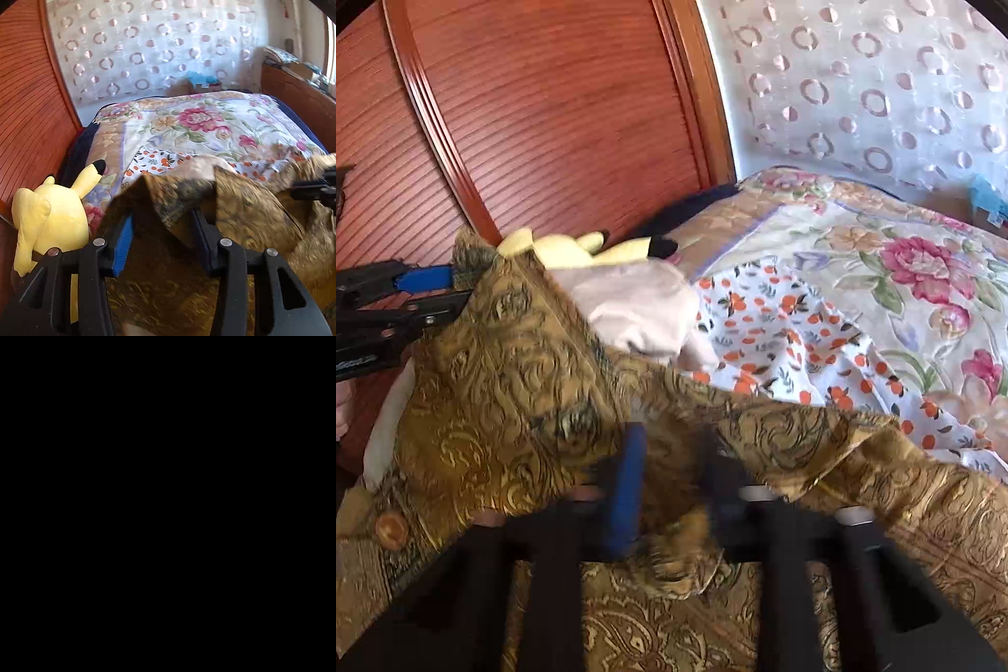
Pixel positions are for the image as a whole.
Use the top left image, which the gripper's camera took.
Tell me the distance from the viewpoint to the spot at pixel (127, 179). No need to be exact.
It's roughly 0.48 metres from the lens.
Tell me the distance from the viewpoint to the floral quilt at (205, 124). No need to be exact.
It's roughly 0.76 metres from the lens.
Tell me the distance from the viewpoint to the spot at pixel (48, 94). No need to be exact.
It's roughly 0.52 metres from the lens.
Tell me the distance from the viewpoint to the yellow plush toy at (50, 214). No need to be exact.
It's roughly 0.26 metres from the lens.
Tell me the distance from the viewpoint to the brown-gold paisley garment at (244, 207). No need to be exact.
It's roughly 0.13 metres from the lens.
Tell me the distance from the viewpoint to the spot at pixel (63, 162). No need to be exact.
It's roughly 0.61 metres from the lens.
